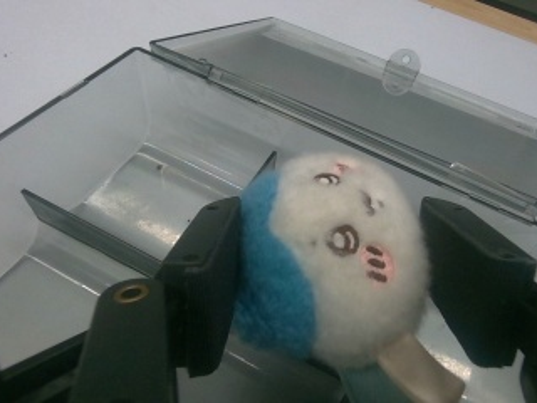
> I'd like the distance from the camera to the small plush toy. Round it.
about 3 inches
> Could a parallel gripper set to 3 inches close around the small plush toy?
yep
